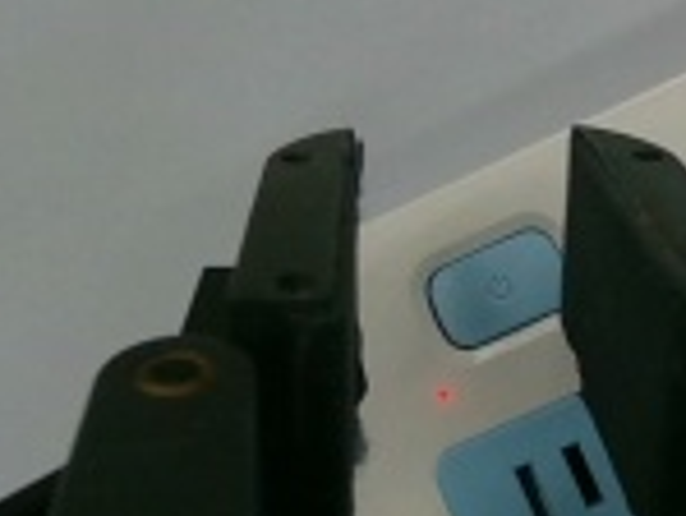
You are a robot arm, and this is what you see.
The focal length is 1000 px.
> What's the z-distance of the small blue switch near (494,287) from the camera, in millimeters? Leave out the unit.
130
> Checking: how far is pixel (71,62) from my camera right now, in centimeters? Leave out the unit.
18.6
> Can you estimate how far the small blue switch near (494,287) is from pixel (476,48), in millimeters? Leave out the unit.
53
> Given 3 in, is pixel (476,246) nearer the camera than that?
no
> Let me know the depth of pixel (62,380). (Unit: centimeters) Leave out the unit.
17.8
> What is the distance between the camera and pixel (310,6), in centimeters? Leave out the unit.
17.5
